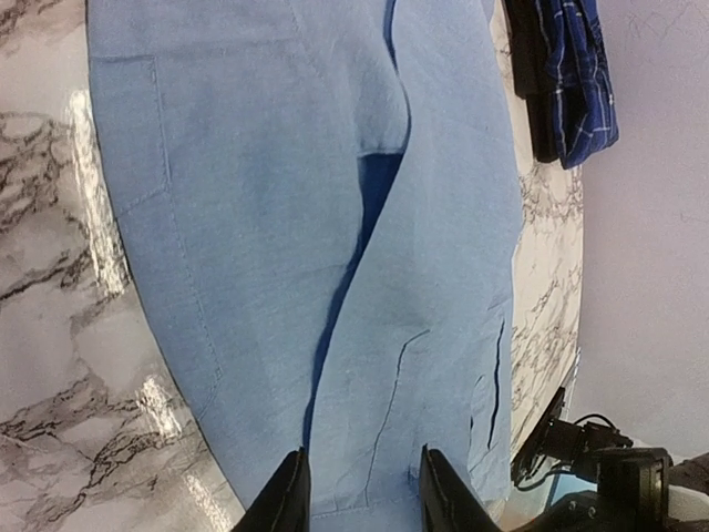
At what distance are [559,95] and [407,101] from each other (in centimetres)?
22.2

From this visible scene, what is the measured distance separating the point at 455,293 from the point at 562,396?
492mm

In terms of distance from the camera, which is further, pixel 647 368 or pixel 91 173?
pixel 647 368

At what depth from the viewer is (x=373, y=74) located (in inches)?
5.93

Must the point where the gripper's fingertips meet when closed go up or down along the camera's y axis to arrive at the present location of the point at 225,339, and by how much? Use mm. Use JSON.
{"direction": "up", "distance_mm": 28}

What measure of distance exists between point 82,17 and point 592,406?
87.8 cm

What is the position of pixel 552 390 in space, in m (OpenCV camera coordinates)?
(0.298, 0.183, 0.513)

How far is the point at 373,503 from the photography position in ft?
0.671

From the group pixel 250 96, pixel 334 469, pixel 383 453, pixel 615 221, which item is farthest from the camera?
pixel 615 221

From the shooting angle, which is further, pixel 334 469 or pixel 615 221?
pixel 615 221

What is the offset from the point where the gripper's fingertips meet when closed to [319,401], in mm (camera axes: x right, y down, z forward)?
(-21, 8, 77)

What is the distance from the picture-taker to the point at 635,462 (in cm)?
15.0

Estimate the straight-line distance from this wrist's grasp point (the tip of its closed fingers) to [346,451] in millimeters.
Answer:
102

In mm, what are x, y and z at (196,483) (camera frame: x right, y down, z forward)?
(-70, 89, 131)

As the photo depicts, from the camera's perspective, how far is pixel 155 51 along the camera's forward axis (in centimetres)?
10.1

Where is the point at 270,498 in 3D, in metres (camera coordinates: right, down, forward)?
(-0.019, 0.047, 0.068)

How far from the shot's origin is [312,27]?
0.134m

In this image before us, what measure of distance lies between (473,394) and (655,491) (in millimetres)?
160

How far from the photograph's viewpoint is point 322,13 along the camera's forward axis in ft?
0.443

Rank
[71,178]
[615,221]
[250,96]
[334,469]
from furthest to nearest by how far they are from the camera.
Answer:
1. [615,221]
2. [334,469]
3. [250,96]
4. [71,178]

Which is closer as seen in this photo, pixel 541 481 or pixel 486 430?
pixel 486 430

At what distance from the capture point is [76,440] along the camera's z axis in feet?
0.313

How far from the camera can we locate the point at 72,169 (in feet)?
0.294

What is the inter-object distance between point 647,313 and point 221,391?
67.7 centimetres

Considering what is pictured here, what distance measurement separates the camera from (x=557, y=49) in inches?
10.25

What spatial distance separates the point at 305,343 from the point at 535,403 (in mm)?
420

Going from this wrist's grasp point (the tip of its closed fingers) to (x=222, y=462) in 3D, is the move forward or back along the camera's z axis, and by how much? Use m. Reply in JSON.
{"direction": "forward", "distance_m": 0.044}
